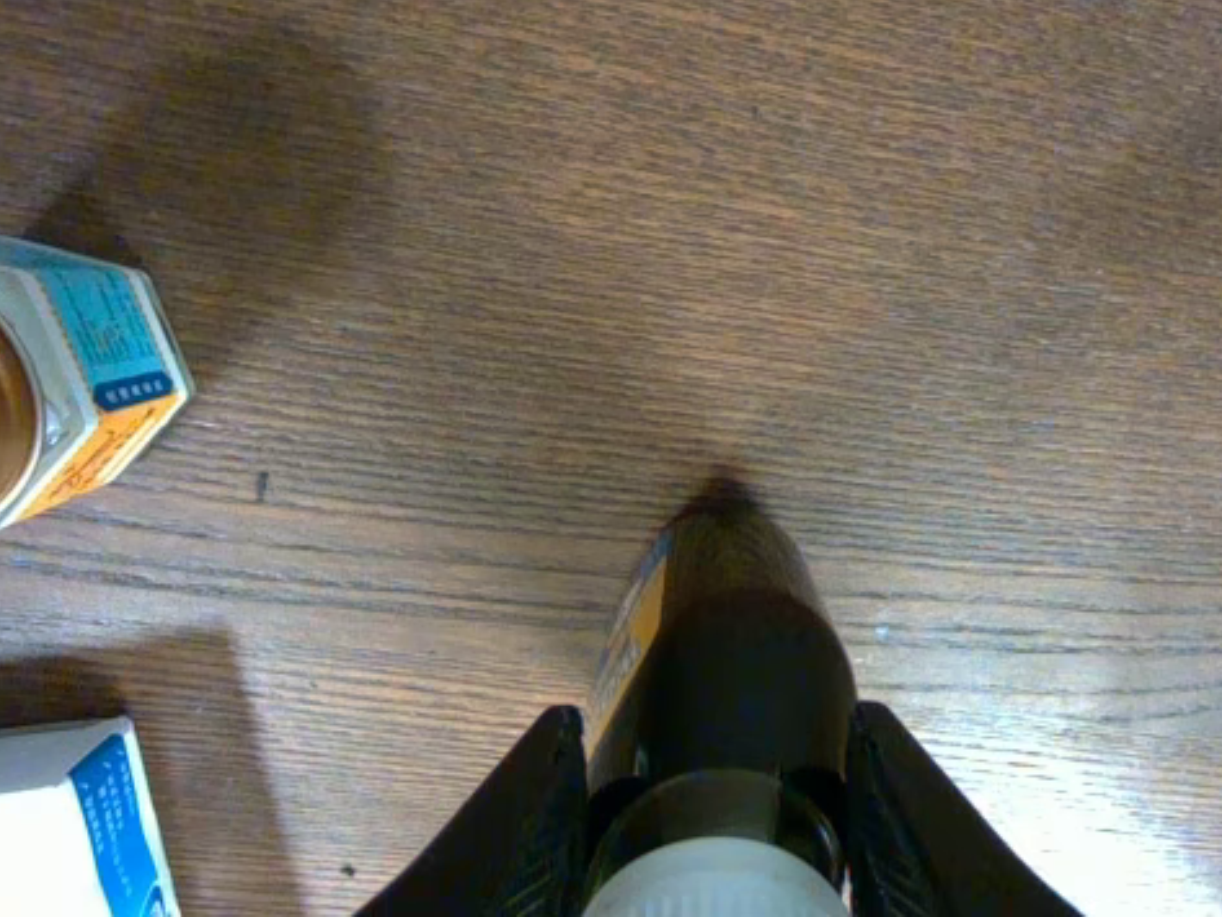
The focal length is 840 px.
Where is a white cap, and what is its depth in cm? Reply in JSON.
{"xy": [719, 876], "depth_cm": 6.9}
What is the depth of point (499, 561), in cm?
16.7
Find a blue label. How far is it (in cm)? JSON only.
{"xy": [107, 791], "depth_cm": 15.4}
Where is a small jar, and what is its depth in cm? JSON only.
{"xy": [42, 373], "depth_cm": 11.4}
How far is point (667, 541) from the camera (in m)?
0.16
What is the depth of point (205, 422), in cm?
15.6
